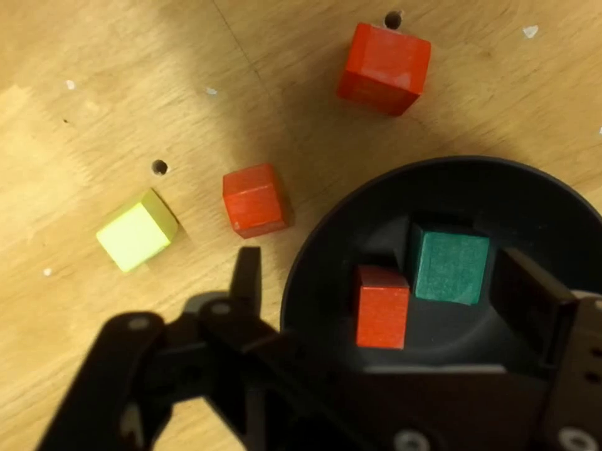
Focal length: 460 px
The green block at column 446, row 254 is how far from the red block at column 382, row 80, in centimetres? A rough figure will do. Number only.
10
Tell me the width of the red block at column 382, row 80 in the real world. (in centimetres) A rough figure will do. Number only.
4
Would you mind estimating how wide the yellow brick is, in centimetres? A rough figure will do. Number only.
4
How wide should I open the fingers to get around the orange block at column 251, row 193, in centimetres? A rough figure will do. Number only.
3
